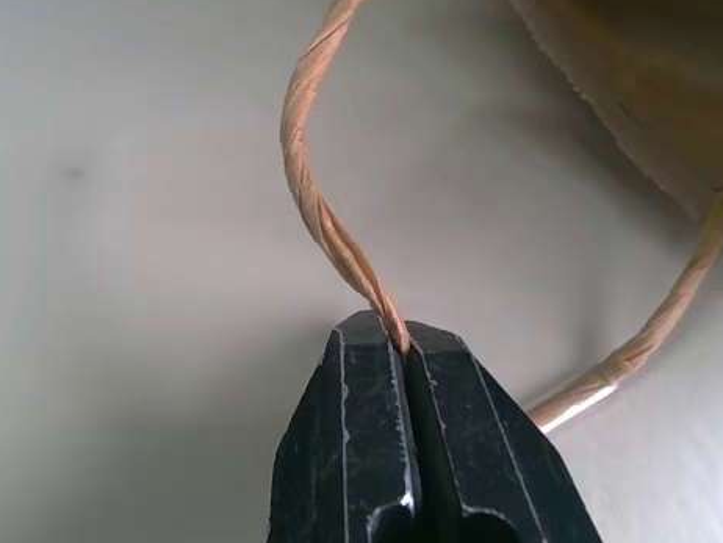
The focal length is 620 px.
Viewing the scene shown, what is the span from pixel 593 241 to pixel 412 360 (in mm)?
62

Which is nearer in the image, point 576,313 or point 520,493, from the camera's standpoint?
point 520,493

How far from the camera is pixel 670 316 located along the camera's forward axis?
0.357 feet

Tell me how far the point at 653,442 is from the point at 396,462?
61 mm

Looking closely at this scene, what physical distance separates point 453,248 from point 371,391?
0.053m

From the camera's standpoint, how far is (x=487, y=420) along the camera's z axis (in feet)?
0.225

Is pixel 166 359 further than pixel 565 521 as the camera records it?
Yes

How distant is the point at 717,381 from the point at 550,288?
0.032 meters

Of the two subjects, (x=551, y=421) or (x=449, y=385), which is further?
(x=551, y=421)

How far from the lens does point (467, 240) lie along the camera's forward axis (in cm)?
12.0

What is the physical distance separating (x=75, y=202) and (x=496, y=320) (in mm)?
82

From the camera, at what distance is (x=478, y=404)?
0.070 metres

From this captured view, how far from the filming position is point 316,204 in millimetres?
85

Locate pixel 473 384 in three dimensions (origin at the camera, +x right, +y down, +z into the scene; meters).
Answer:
(0.013, 0.013, 0.073)

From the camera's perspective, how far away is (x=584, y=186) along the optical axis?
0.426 feet

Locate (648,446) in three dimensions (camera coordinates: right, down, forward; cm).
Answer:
(4.7, 2.9, 10.3)

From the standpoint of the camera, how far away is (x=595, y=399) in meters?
0.103

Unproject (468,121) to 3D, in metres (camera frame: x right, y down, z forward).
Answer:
(0.023, -0.032, 0.132)

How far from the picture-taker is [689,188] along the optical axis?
11.5 cm

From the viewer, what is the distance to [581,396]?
0.103m
